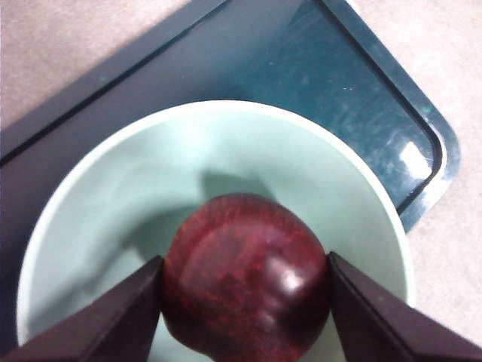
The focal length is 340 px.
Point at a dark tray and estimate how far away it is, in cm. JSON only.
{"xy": [302, 61], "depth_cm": 18.7}
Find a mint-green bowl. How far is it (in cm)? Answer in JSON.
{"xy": [226, 143], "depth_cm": 13.9}
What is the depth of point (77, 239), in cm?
12.0
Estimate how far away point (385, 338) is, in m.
0.079
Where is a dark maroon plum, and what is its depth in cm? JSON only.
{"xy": [245, 278], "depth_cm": 9.5}
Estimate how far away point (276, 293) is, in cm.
9.5
